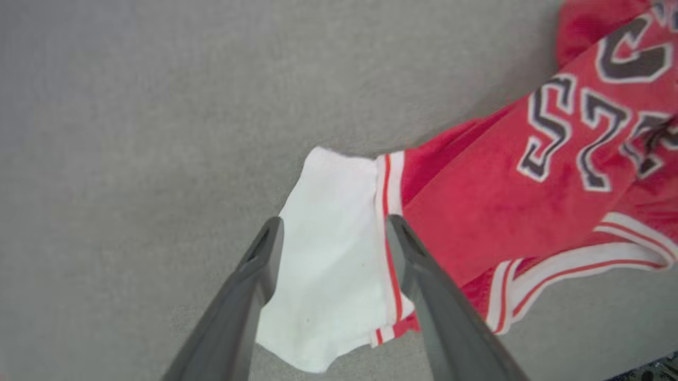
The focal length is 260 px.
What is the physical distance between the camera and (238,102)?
189mm

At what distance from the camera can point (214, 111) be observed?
0.189m

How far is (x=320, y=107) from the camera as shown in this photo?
0.186 m

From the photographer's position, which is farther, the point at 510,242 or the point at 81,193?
the point at 81,193

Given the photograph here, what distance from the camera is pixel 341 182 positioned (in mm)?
179

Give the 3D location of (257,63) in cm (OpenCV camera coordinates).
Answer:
(-5.9, -8.8, 19.0)

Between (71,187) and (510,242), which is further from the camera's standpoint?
(71,187)

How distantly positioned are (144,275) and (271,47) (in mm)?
195

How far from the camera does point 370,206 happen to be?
0.176m

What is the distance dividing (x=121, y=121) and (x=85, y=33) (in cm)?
8.8

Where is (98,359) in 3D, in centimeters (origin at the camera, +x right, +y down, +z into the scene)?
(-19.3, 14.3, 19.5)

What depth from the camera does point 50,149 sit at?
0.649ft

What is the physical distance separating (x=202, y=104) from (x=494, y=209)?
21.2 centimetres

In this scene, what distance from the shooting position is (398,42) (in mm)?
187

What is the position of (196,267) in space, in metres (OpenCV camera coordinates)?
(-0.103, 0.062, 0.186)

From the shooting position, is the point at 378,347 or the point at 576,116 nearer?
the point at 576,116

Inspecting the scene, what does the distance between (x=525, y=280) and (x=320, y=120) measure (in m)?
0.189

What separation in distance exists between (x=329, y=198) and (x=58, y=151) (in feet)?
0.732

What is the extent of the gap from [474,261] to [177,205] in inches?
8.11

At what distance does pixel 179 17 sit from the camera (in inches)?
7.72

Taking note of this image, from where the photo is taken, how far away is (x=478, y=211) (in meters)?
0.155
